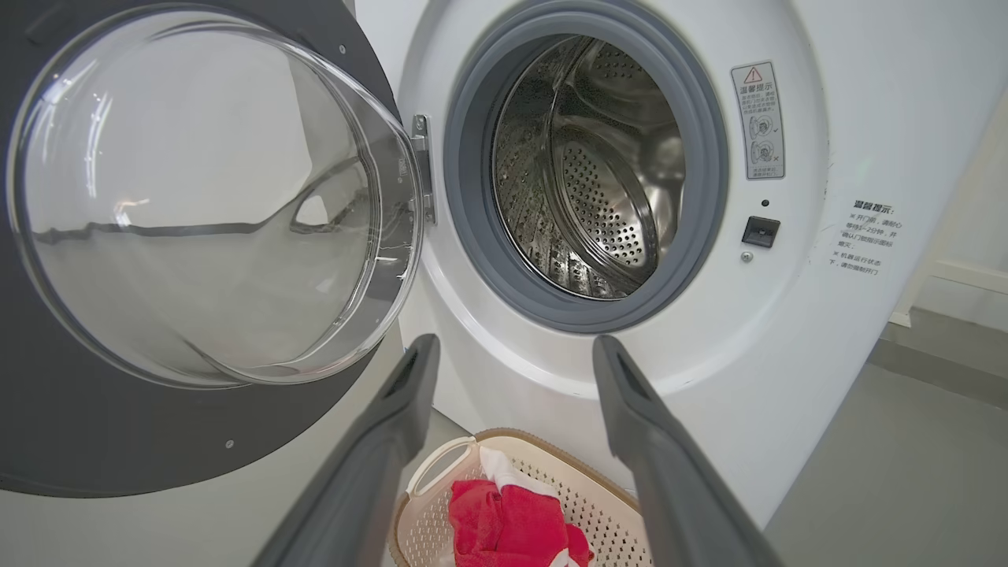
> Please compare the printed notice seen at (754, 79) and the machine seen at (649, 174) and say which is nearer to the camera. Answer in JSON.
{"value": "printed notice"}
> how long the printed notice seen at (754, 79) is? Measure in m. Answer in JSON.
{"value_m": 0.082}
> Depth of the basket seen at (600, 506) from the viewer? Measure in m. Answer in JSON.
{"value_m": 0.460}
